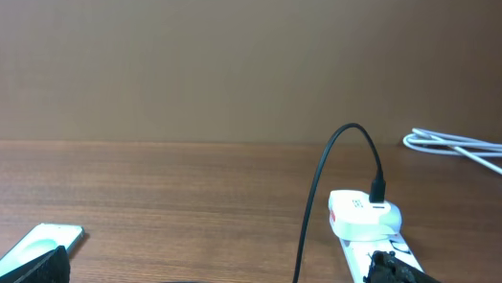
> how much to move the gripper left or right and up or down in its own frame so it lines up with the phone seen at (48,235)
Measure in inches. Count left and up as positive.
[+8.3, -7.0]
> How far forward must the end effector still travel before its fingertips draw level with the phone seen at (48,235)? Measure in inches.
9.0
